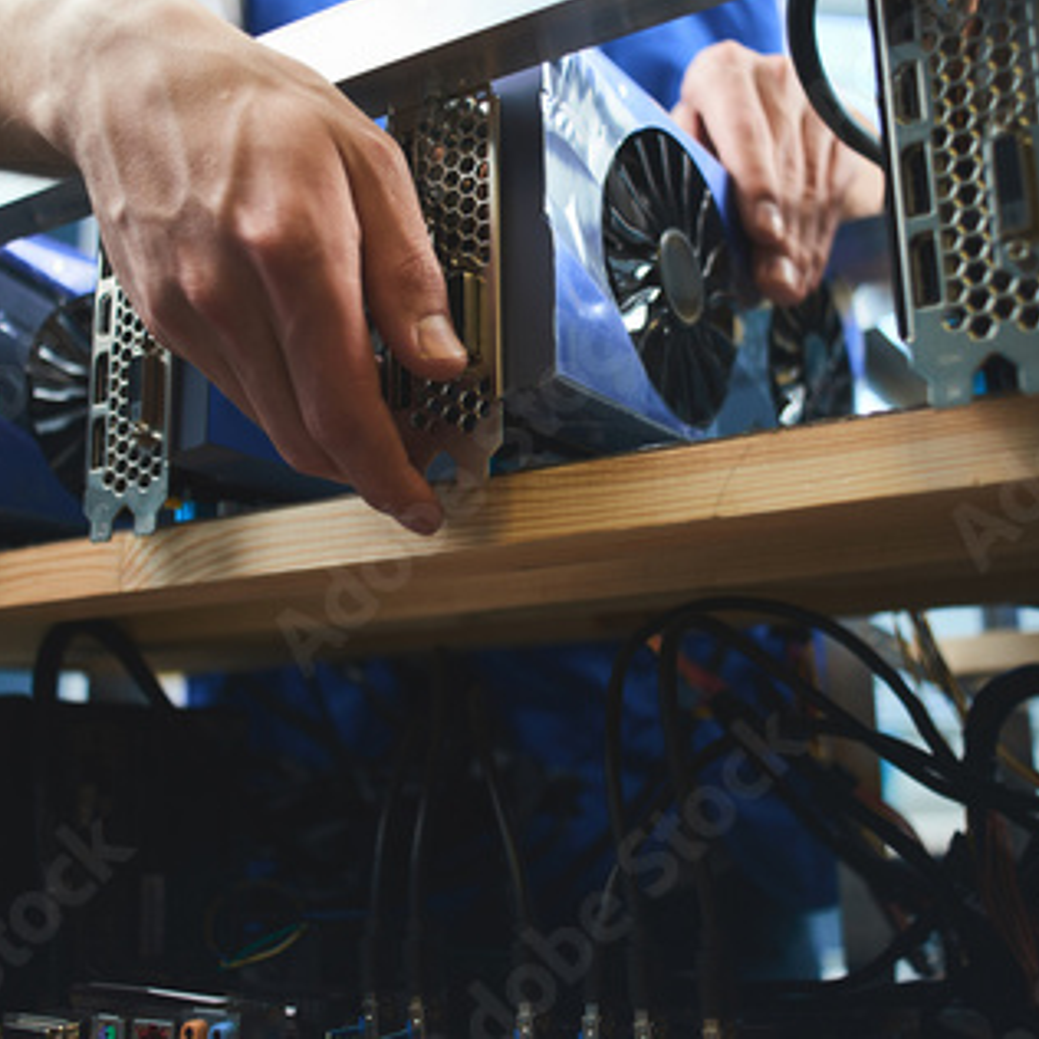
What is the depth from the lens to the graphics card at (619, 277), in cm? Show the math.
Edge pixels: (589, 49), (601, 455)
True size across the view ~ 18.8 cm
Apparent size = sqrt((601 - 589)**2 + (455 - 49)**2) = 406 px
Focal length ~ 1120 px
Distance = focal length * true size / apparent size = 1120 * 18.8 / 406 = 51.9 cm
